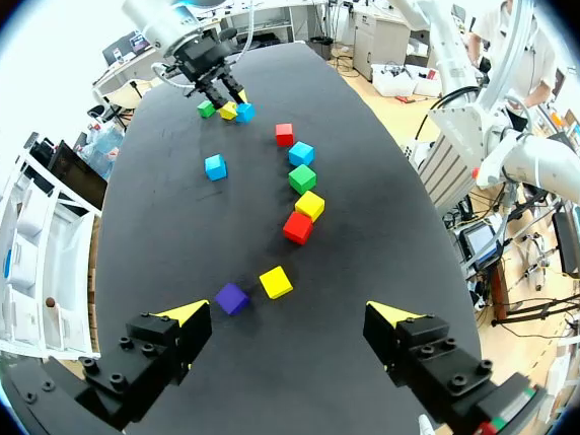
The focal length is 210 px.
Input: What's the depth to pixel (164, 67)? No need to be exact. Write numbers in words.
Output: twenty-six centimetres
Input: Estimate how far from the lens pixel (263, 351) is. No need to be exact. Write numbers in words.
Output: twenty-four centimetres
Input: How much farther from the viewer is pixel (222, 134) than pixel (444, 304)? No need to be exact. Write numbers in words.
Output: nineteen centimetres
Input: Say the depth of pixel (335, 270). No need to be exact. Write numbers in words.
Output: twenty-eight centimetres
Input: How far off is pixel (194, 98) from whoever took this picture? No need to be exact. Write numbers in words.
Output: fifty-two centimetres
Input: Depth of pixel (468, 242) from the viewer? No need to be exact. Write numbers in words.
Output: sixty-five centimetres
Input: Could you tell me how far apart pixel (194, 98) and pixel (222, 134) really are? No need to be exact. Write numbers in words.
Output: twenty-four centimetres
